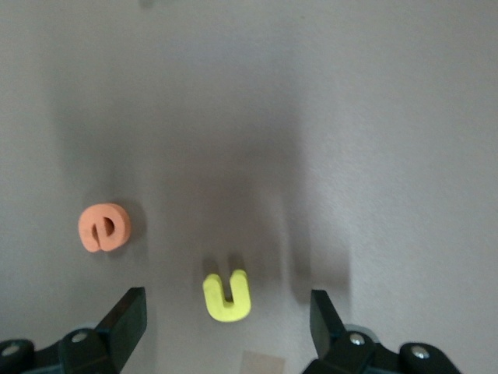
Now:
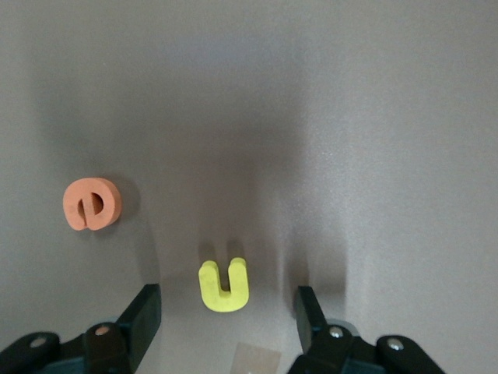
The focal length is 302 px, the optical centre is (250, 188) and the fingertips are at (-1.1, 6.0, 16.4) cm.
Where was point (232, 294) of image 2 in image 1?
[235, 305]
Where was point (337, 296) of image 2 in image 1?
[341, 299]
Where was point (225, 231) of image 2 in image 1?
[226, 244]
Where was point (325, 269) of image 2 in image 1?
[328, 274]
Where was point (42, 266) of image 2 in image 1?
[61, 286]
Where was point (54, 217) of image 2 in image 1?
[71, 241]
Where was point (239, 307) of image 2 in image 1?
[242, 316]
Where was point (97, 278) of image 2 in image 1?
[111, 295]
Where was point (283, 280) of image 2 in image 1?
[285, 289]
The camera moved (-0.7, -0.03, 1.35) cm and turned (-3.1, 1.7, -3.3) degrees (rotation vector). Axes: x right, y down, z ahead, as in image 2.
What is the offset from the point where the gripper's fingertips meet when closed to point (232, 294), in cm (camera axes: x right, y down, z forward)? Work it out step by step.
Same point in image 1: (235, 305)
Lens distortion: small
Without the rotation = (235, 305) rotated by (3.1, -1.7, 3.3) degrees = (220, 286)
Parallax in x = 220 - 232 = -12 px
Pixels from centre = 220 - 250 = -30 px
Depth = (focal length × move right - pixels from centre × move ahead) / parallax = (302 × (-0.7) - (-30) × 1.35) / (-12) = (-211.4 - (-40.5)) / (-12) = -170.9 / (-12) = 14.2 cm
Right of the camera = (x - centre x) × depth / focal length = (232 - 250) × 14.2 / 302 = -0.8 cm
Down from the camera = (y - centre y) × depth / focal length = (294 - 188) × 14.2 / 302 = 5.0 cm
Offset = (right, down, depth) - fingertips = (-0.8, 5.0, 14.2) - (-1.1, 6.0, 16.4) = (0.3, -1.0, -2.2) cm
Would the fingertips close on that exact spot? maybe
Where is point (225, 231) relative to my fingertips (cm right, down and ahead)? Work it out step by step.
Same point in image 1: (226, 244)
Lens distortion: small
Without the rotation = (226, 244) rotated by (3.1, -1.7, 3.3) degrees = (214, 226)
Parallax in x = 214 - 225 = -11 px
Pixels from centre = 214 - 250 = -36 px
Depth = (focal length × move right - pixels from centre × move ahead) / parallax = (302 × (-0.7) - (-36) × 1.35) / (-11) = (-211.4 - (-48.6)) / (-11) = -162.8 / (-11) = 14.8 cm
Right of the camera = (x - centre x) × depth / focal length = (225 - 250) × 14.8 / 302 = -1.2 cm
Down from the camera = (y - centre y) × depth / focal length = (231 - 188) × 14.8 / 302 = 2.1 cm
Offset = (right, down, depth) - fingertips = (-1.2, 2.1, 14.8) - (-1.1, 6.0, 16.4) = (-0.1, -3.9, -1.6) cm
Would the fingertips close on that exact spot? no
